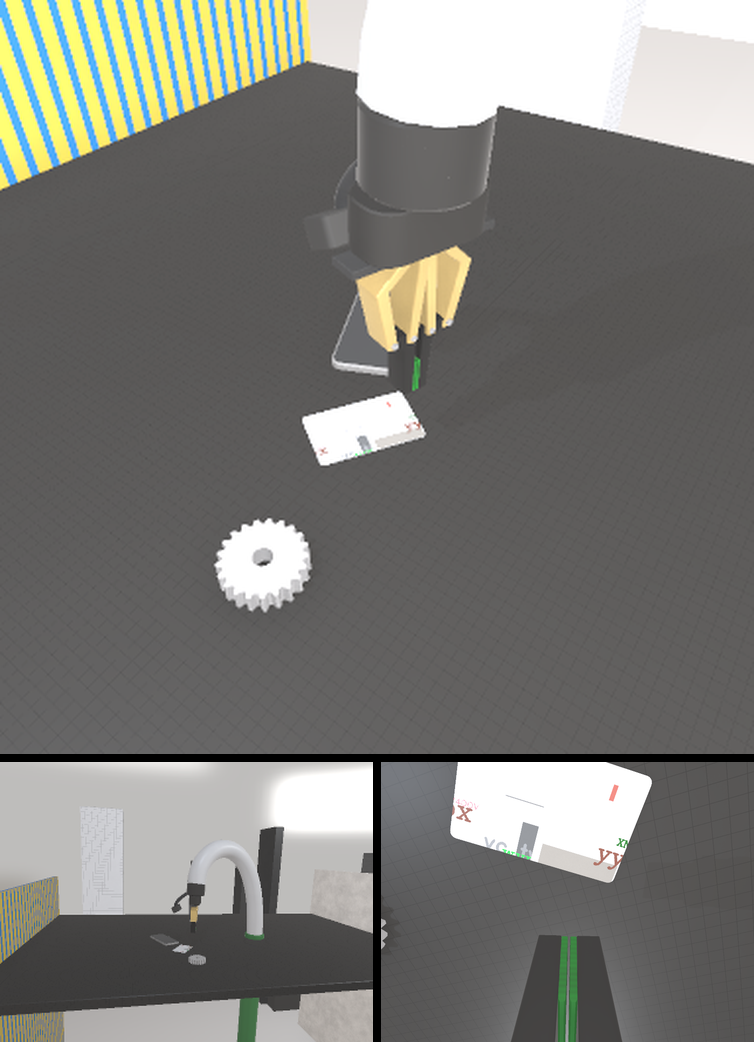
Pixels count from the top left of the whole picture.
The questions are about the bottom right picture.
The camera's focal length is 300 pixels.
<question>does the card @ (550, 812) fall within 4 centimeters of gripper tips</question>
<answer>No</answer>
